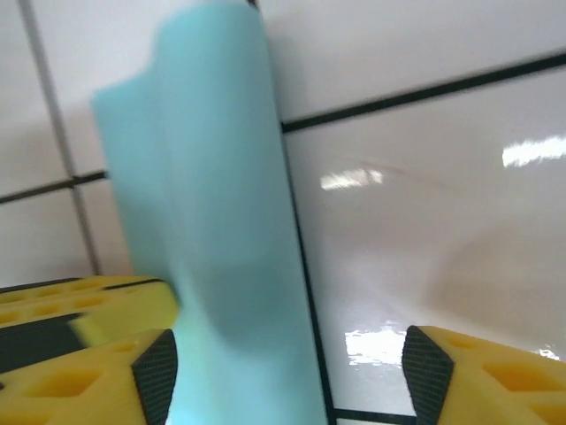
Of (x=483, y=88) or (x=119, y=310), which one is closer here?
(x=483, y=88)

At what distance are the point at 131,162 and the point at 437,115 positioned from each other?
11.1 centimetres

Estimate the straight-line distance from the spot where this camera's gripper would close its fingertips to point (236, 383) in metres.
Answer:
0.035

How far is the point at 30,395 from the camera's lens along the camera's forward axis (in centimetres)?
6.2

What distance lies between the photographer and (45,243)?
168 mm

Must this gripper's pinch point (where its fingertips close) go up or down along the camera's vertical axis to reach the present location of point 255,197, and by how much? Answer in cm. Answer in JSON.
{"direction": "up", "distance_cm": 4.0}

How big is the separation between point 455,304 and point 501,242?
22 mm

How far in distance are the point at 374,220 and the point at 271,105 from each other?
4.6cm

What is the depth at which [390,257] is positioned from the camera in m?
0.106

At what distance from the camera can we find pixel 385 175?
102 millimetres

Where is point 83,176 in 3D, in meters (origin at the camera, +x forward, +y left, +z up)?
(0.149, 0.086, 0.017)

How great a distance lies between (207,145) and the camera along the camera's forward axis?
0.327 ft

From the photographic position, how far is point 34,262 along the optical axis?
17.4 centimetres

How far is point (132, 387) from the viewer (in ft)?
0.226

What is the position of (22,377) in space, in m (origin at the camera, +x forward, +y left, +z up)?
(0.067, 0.050, -0.031)

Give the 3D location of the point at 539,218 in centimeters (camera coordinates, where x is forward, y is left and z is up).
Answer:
(8.9, -6.6, -0.1)

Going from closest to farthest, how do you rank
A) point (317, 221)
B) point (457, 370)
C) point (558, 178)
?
point (457, 370), point (558, 178), point (317, 221)

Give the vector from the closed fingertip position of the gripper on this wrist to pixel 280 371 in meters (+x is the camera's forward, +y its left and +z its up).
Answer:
(0.020, 0.003, -0.016)

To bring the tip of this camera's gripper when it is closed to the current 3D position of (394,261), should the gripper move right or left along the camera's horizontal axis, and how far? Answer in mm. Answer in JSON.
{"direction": "right", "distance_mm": 32}

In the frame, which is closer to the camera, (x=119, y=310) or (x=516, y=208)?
(x=516, y=208)

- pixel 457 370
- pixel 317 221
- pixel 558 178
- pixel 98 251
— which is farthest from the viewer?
pixel 98 251

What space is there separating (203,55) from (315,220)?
0.058 metres

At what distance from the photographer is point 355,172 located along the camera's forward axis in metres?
0.105

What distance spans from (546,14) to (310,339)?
109mm

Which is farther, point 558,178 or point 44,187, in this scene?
point 44,187

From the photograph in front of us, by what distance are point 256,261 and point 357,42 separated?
69mm

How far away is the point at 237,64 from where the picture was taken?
0.096 m
